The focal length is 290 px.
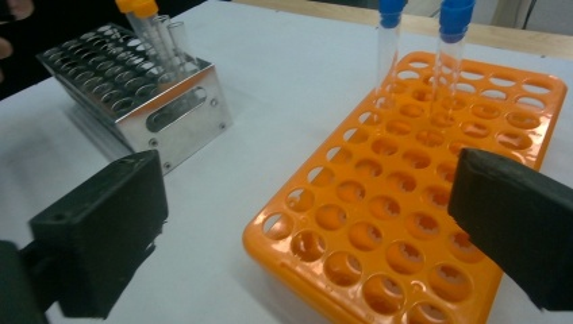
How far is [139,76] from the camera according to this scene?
0.909ft

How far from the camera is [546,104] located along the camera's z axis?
20.6 centimetres

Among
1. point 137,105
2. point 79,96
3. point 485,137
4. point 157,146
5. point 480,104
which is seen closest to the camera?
point 485,137

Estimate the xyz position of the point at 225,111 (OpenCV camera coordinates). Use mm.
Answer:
(-64, -53, 309)

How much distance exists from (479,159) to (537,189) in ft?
0.048

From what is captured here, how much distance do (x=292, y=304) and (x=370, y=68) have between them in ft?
0.943

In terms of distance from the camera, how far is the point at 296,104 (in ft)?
1.094

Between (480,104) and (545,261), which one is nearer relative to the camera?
(545,261)

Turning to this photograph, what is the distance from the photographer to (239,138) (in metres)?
0.309

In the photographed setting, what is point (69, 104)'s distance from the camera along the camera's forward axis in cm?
41.4

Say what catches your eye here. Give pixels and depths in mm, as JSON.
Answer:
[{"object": "metal rack", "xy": [176, 118], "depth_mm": 278}, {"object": "orange rack", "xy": [407, 203], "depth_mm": 170}]

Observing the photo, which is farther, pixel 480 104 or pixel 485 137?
pixel 480 104

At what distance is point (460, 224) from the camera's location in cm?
8.0

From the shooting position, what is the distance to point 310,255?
0.162 m

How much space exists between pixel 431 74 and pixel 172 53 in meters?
0.241

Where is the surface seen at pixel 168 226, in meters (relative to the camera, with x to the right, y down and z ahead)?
(-0.099, 0.054, 0.247)

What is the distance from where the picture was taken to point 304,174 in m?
0.198

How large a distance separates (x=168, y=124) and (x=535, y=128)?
0.287m
